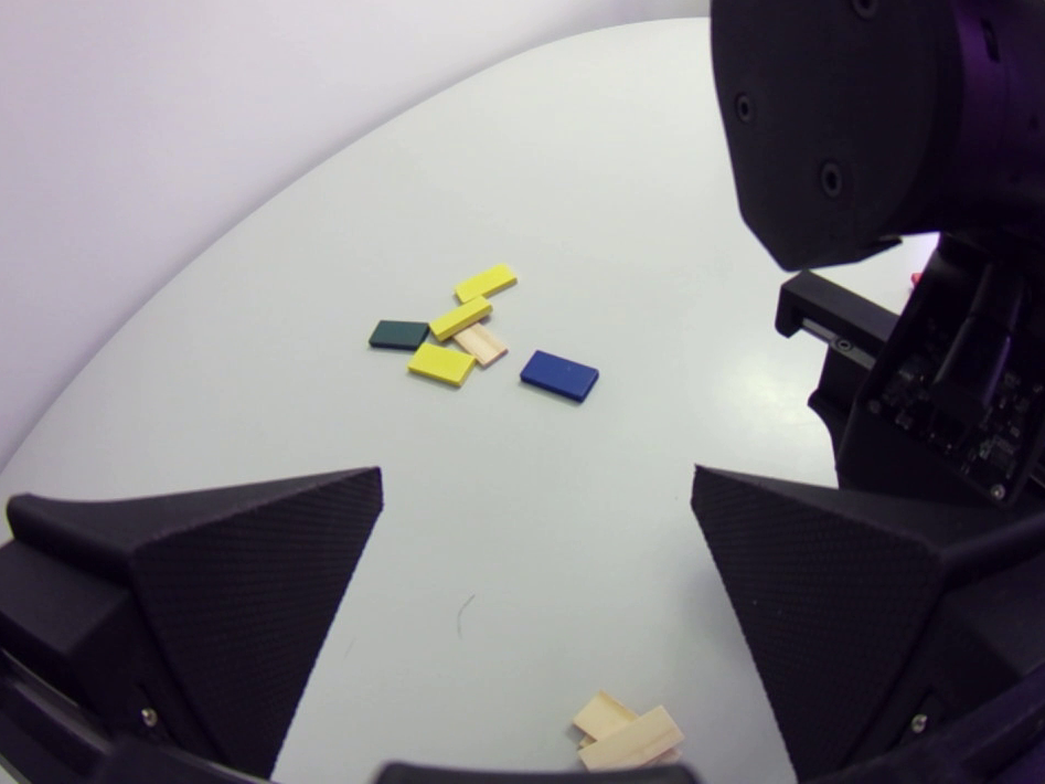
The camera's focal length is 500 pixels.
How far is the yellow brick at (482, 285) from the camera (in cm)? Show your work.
Actual span ≈ 4.3 cm
Edge pixels: (457, 298), (511, 271)
Span in pixels = √((511 - 457)² + (298 - 271)²) = 60 px
Depth = focal length × actual span / span in pixels = 500 × 4.3 / 60 = 35.8 cm
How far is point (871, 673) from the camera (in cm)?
4.5
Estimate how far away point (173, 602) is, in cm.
4.4
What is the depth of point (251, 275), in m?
0.451
